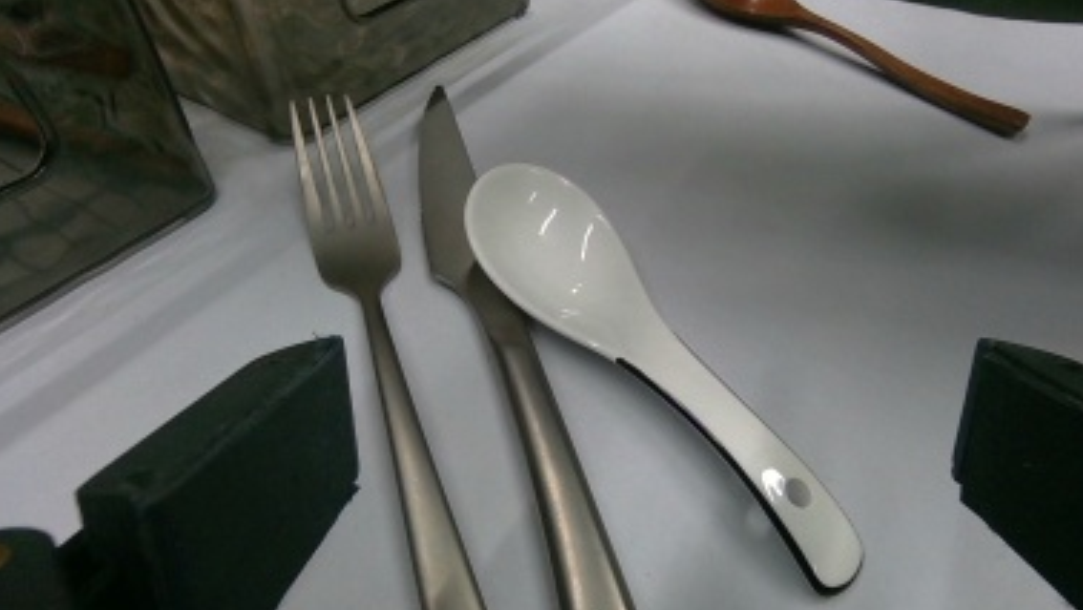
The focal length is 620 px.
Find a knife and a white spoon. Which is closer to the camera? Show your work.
Knife: at (588, 582), depth ≈ 12.4 cm
White spoon: at (554, 259), depth ≈ 16.9 cm
Compare the depths: 12.4 < 16.9
Closer: knife
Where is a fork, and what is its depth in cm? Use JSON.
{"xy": [350, 233], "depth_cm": 18.3}
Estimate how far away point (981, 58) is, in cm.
31.8
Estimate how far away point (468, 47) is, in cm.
26.9
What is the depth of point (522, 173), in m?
0.180
